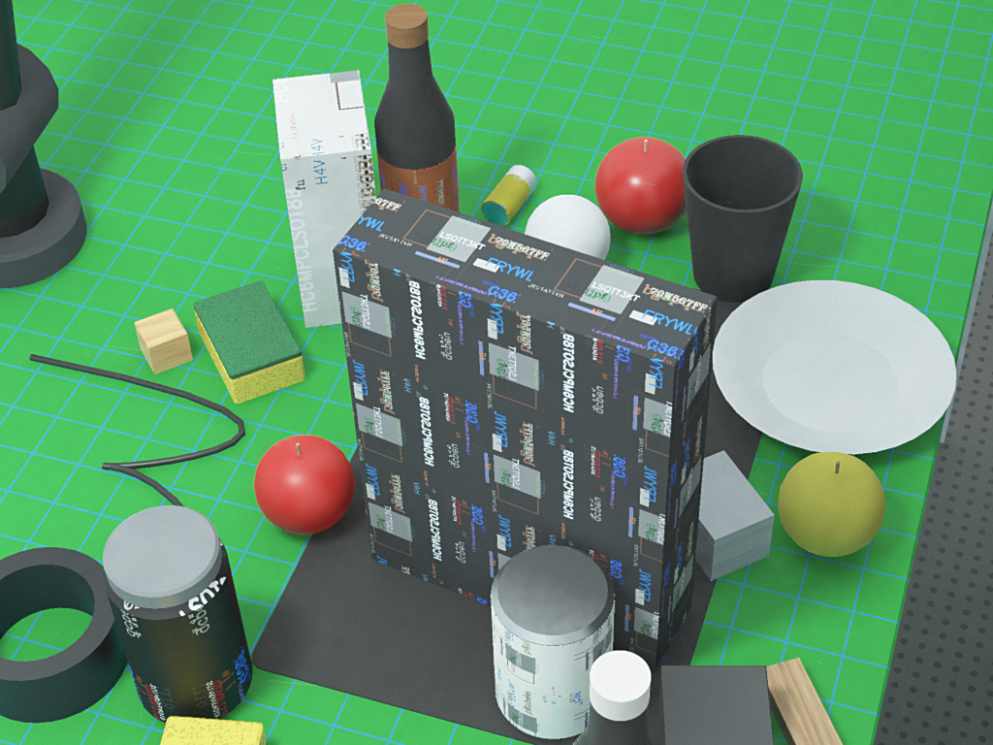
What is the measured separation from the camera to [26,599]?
3.941 feet

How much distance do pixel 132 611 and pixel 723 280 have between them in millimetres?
544

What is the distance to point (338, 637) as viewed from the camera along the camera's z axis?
1.19 metres

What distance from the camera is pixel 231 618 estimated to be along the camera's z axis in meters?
1.10

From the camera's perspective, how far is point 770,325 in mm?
1363

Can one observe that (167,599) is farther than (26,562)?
No

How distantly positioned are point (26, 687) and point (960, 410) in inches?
65.17

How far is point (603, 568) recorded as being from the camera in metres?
1.09

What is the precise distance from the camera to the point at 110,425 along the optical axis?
1.33 meters

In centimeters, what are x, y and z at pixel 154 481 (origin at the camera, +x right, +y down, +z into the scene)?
(-24.3, 7.8, 128.4)

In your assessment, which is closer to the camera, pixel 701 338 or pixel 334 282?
pixel 701 338

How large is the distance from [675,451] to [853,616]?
0.25 m

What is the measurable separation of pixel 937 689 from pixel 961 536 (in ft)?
0.79

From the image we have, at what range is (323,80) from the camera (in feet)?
4.36

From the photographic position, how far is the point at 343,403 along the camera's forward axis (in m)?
1.34

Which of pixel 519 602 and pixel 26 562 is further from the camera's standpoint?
pixel 26 562

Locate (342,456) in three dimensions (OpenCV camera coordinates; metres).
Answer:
(-0.105, 0.057, 1.234)

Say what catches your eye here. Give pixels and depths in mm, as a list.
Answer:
- plate [834,367]: 1342 mm
